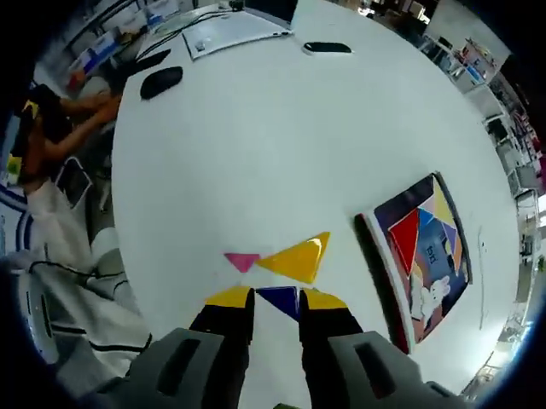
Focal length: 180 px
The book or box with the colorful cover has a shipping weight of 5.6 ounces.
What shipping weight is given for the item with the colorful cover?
5.6 ounces
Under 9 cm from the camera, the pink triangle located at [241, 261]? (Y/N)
N.
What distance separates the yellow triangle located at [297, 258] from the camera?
About 17.5 cm.
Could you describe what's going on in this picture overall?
A gripper reaches over a rounded white table where several brightly colored flat pieces lie near its fingers. A book or box with a colorful geometric cover sits to the right, and a few dark objects rest near the far edge. A person's arms are visible at the left, with a cluttered room in the background.
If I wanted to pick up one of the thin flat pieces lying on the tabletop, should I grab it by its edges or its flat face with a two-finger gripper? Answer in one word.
Edges
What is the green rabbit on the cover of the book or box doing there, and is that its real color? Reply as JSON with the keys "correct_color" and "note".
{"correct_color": "white", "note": "The rabbit is white, not green, and it is part of the cover picture."}
